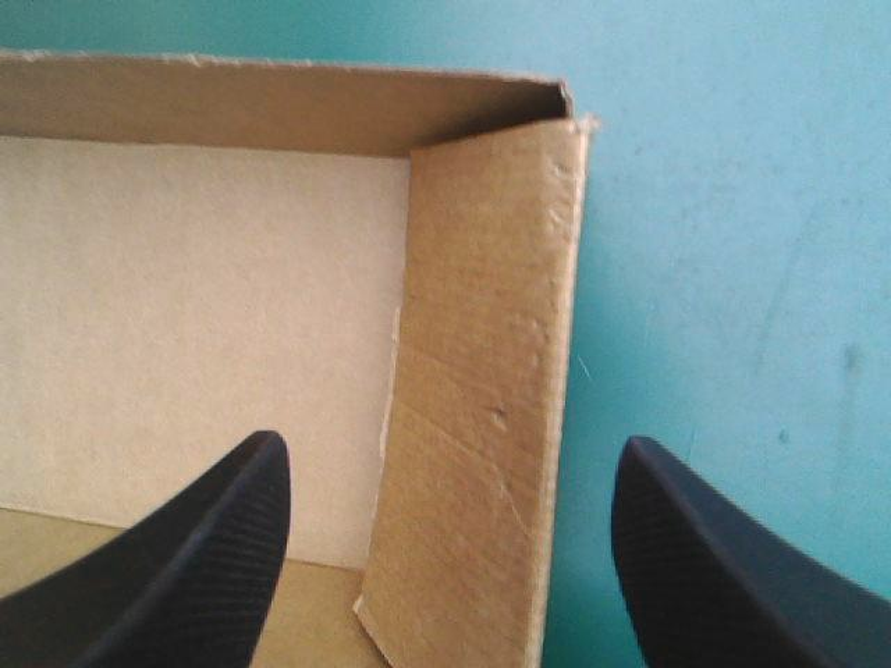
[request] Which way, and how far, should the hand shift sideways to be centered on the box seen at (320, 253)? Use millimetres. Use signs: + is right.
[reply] -54
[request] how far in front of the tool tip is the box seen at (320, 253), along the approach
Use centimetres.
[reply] 17.8
